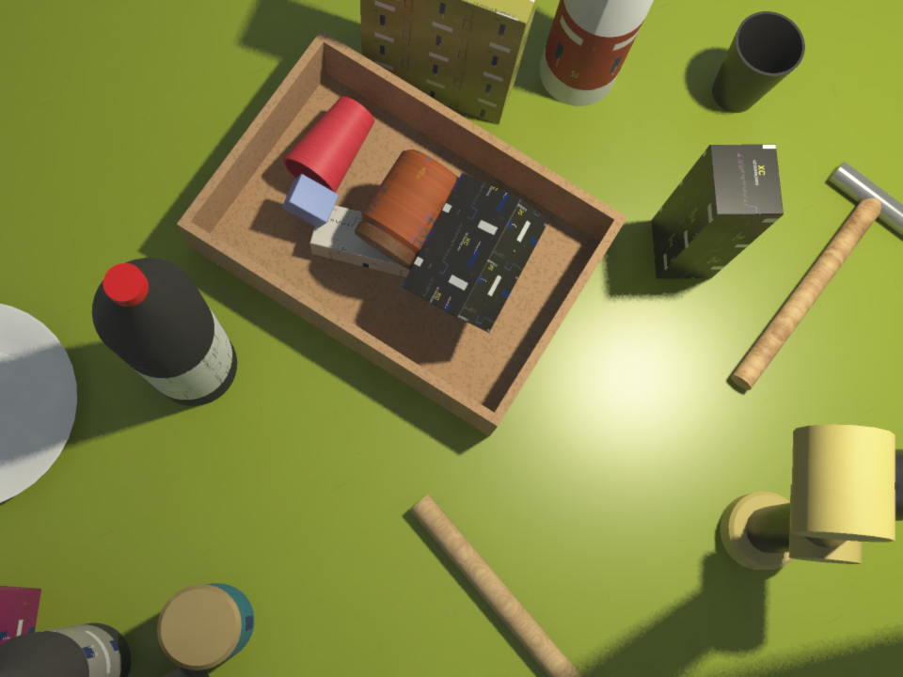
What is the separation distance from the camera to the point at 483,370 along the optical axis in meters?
1.089

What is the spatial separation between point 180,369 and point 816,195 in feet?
2.406

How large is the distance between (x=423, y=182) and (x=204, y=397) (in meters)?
0.308

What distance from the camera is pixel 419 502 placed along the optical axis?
1.031 meters

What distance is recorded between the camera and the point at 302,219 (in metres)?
1.113

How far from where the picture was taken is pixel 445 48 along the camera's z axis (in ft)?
3.407

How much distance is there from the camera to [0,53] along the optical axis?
1.135 meters

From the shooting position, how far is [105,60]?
1.142 meters

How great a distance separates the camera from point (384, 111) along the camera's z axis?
114.8 centimetres

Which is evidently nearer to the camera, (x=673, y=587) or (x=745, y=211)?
(x=745, y=211)

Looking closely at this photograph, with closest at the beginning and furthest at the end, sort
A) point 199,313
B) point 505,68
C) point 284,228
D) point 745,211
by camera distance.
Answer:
point 199,313
point 745,211
point 505,68
point 284,228

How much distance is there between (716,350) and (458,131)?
0.367 m

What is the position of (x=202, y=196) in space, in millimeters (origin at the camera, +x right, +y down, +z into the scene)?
(-252, -143, 1036)

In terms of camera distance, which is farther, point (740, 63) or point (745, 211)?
point (740, 63)

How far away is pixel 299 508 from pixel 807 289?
1.943 feet

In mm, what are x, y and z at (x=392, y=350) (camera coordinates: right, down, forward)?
(-58, 12, 1014)

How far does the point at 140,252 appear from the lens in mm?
1095
